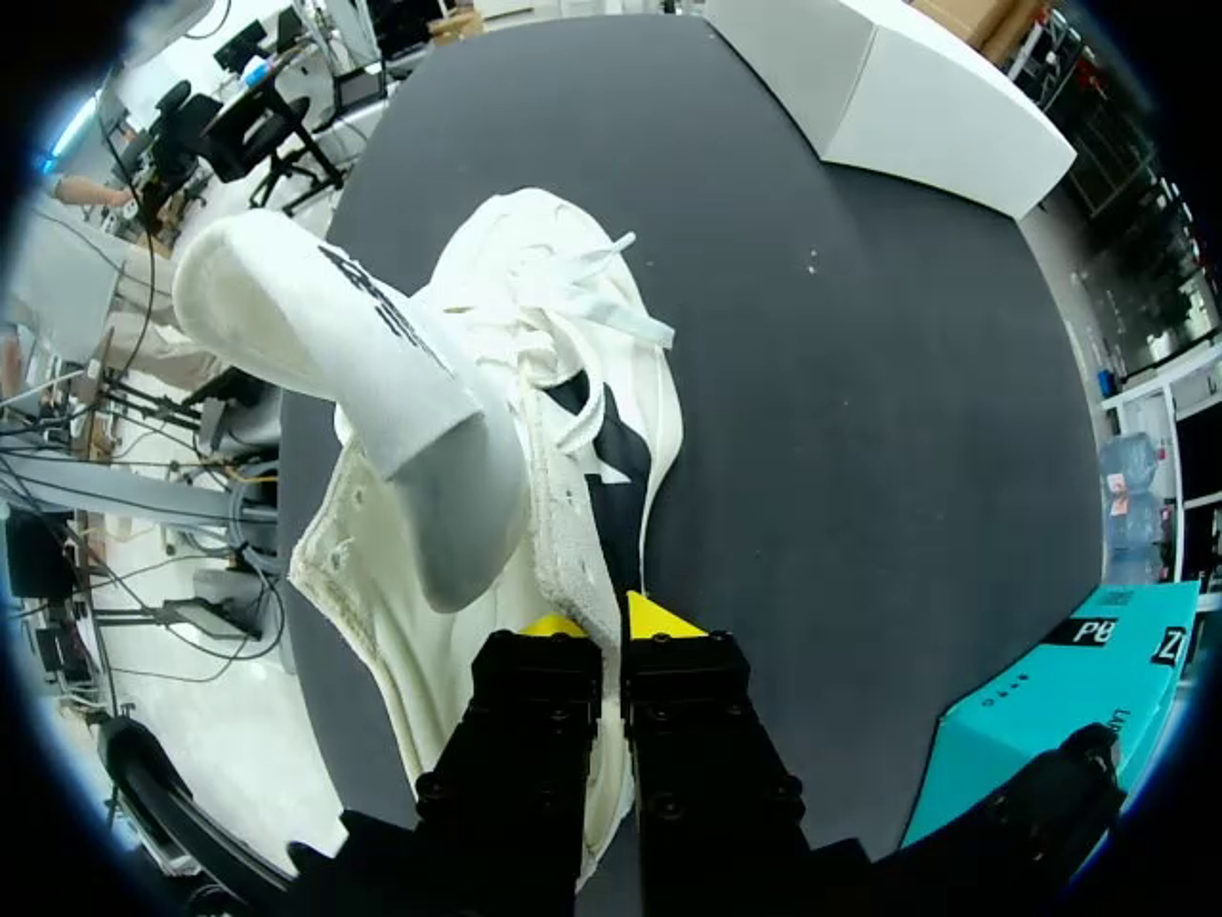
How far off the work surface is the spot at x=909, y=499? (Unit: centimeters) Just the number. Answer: 0.0
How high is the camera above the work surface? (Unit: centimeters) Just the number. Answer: 18.8
